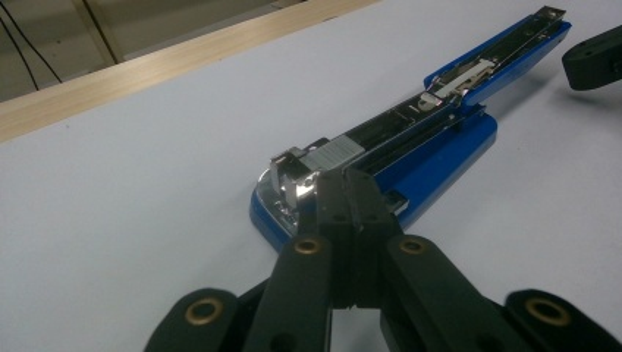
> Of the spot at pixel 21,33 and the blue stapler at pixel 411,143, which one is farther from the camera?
spot at pixel 21,33
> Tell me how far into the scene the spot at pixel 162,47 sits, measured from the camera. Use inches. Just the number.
49.2
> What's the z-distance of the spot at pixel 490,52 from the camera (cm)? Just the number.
17.3
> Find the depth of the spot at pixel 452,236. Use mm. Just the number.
134
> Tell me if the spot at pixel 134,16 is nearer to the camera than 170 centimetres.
yes
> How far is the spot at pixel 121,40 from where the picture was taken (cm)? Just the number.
114.5
